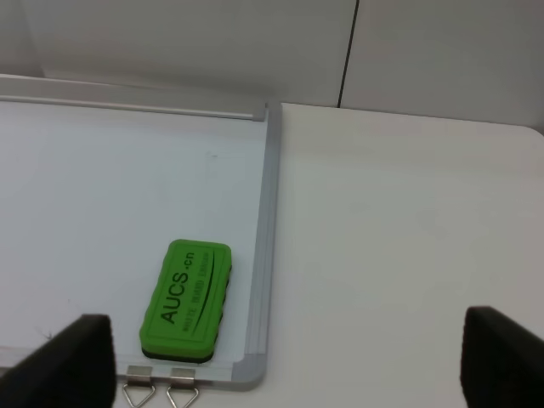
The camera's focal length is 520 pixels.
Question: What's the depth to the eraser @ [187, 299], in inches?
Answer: Around 16.7 in.

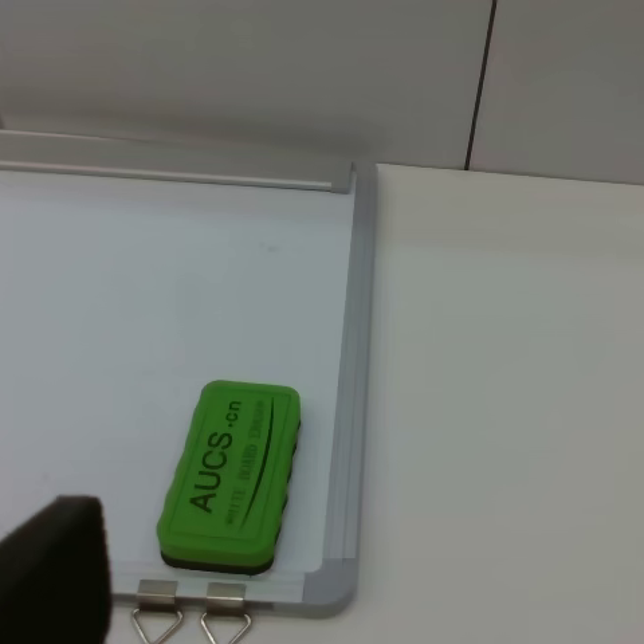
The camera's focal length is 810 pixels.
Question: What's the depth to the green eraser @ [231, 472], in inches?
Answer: Around 16.7 in.

